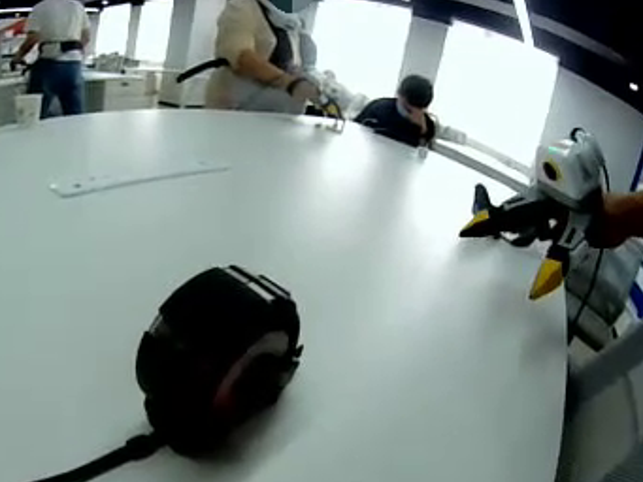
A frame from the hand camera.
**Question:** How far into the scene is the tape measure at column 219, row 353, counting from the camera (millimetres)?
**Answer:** The estimated depth of the tape measure at column 219, row 353 from the camera is 155 millimetres.

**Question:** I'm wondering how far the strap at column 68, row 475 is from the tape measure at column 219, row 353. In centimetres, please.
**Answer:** A straight line from the tape measure at column 219, row 353 to the strap at column 68, row 475 would be 10.0 centimetres long.

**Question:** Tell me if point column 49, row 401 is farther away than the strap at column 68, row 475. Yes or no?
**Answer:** yes

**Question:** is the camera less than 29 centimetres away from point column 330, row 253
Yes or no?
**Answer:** no

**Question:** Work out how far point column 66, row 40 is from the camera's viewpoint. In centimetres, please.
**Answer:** In camera coordinates, point column 66, row 40 has a depth of 206.9 centimetres.

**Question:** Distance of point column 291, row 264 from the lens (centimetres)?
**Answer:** Point column 291, row 264 has a depth from the camera of 40.8 centimetres.

